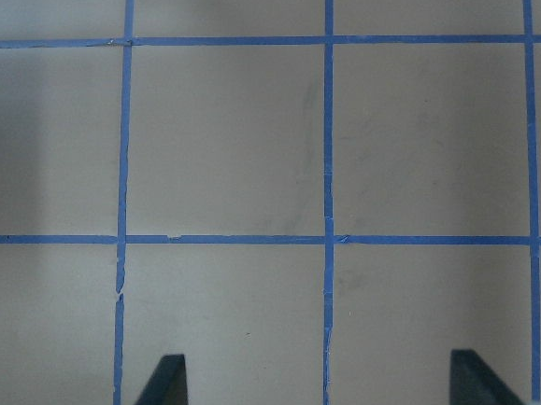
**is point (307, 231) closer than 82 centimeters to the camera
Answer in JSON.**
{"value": true}

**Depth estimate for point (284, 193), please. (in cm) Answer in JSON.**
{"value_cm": 50.6}

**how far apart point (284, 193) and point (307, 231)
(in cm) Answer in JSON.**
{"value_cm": 5.2}

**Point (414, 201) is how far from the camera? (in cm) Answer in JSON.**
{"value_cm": 49.7}

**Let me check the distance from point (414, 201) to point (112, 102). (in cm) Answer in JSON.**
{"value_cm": 37.4}

